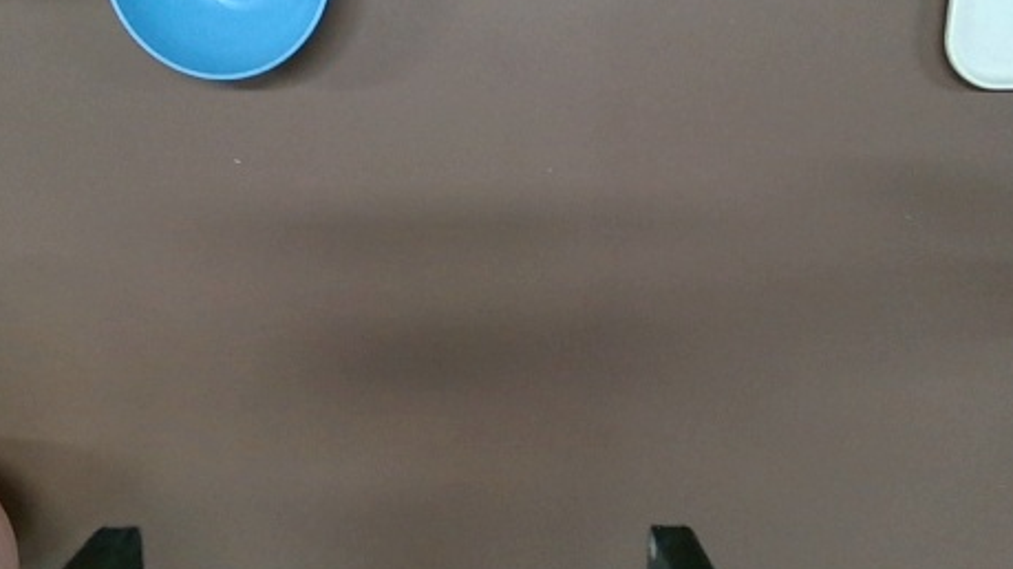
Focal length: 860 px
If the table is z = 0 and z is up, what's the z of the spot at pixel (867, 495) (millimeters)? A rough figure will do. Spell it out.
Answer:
Zero millimetres
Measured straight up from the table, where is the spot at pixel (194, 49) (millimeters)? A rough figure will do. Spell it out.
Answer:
Twenty-nine millimetres
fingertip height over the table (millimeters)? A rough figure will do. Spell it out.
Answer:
Four hundred six millimetres
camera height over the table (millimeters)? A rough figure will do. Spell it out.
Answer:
Five hundred fifty-one millimetres
